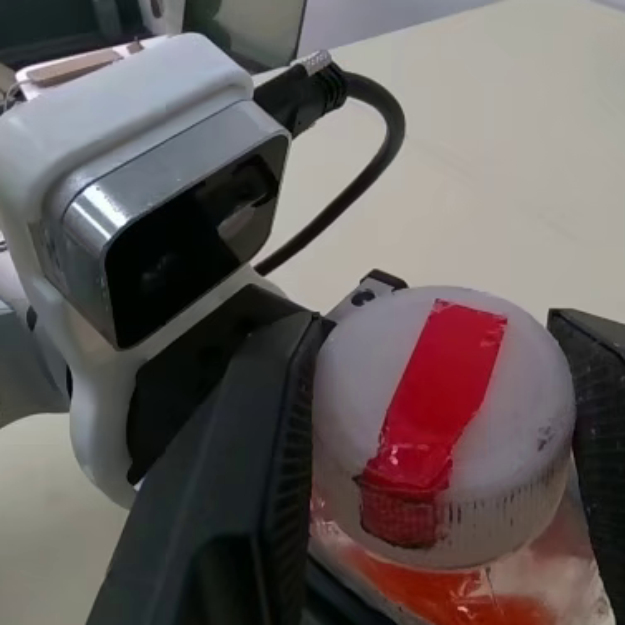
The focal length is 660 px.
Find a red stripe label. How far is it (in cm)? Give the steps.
Location: (441, 388)
Edges: (388, 541), (463, 305)
Span in the image = √((463 - 388)² + (541 - 305)²) = 248 px
True span ≈ 3.4 cm
Distance = focal length × true span / span in the image = 660 × 3.4 / 248 = 9.0 cm
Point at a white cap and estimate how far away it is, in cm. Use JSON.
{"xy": [498, 499], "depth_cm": 7.9}
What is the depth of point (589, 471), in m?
0.085
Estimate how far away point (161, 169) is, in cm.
10.2
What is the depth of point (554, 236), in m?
0.425
